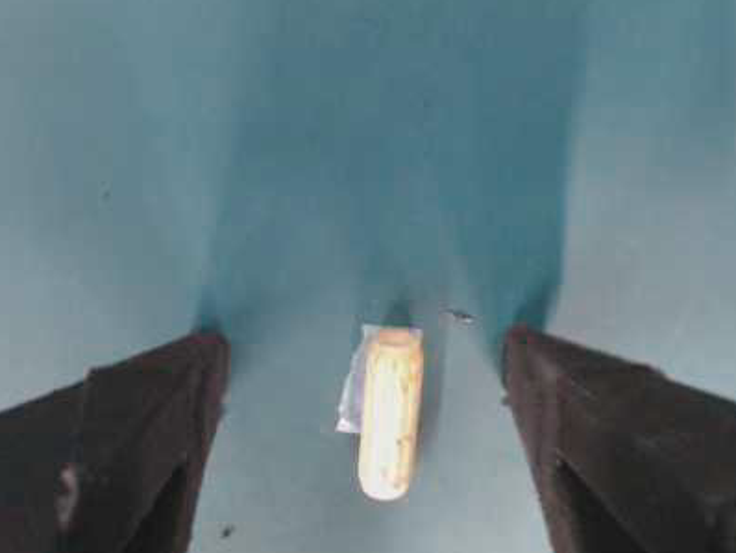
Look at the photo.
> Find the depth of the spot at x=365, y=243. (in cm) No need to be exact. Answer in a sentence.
In this image, the depth of the spot at x=365, y=243 is roughly 15 cm.
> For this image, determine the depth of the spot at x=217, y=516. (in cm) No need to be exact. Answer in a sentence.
The spot at x=217, y=516 lies at roughly 16 cm from the camera.
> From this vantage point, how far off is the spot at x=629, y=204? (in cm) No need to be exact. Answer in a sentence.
The spot at x=629, y=204 sits 15 cm from the camera.
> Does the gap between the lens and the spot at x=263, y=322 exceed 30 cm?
no
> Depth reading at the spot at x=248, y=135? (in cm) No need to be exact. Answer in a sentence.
By my estimate, the spot at x=248, y=135 is 14 cm from the camera.
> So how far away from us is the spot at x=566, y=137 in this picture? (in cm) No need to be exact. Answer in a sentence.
The spot at x=566, y=137 appears at a camera distance of 15 cm.
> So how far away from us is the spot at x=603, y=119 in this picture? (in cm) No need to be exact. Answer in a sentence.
Seen from the camera, the spot at x=603, y=119 lies at a depth of 15 cm.
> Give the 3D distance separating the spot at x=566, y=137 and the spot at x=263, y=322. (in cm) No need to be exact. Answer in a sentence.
The spot at x=566, y=137 and the spot at x=263, y=322 sit about 4 cm from each other.
